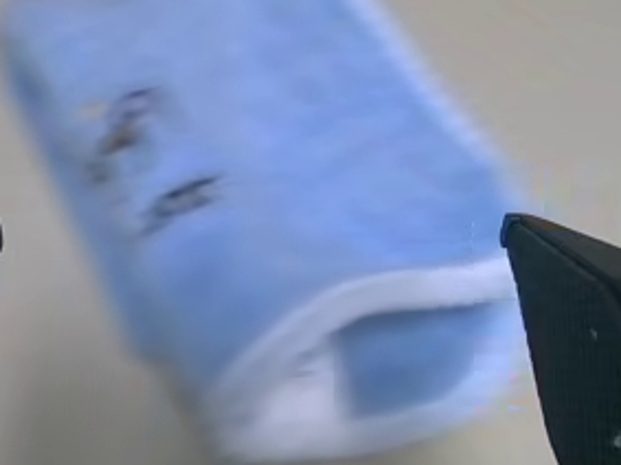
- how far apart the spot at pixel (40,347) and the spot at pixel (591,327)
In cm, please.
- 16.7 centimeters.
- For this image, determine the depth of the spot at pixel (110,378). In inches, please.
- 9.1 inches.
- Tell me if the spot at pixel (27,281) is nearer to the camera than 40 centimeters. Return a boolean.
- True
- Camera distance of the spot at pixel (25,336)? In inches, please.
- 9.2 inches.
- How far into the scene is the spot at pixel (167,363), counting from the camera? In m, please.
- 0.236 meters.
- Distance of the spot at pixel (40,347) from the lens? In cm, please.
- 23.3 centimeters.
